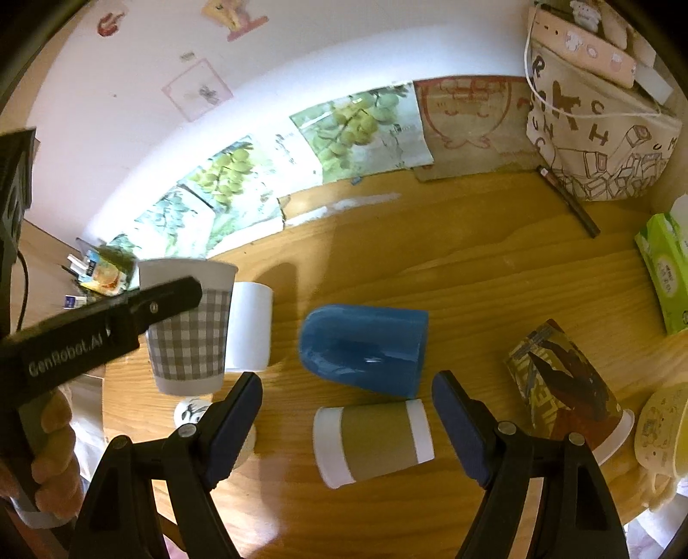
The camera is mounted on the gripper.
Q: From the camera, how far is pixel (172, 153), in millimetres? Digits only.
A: 270
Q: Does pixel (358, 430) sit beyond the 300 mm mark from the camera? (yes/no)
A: no
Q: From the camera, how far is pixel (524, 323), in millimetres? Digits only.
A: 206
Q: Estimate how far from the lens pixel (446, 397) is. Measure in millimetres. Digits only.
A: 97
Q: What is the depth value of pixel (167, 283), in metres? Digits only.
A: 0.121
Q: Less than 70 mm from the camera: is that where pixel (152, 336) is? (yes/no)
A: no
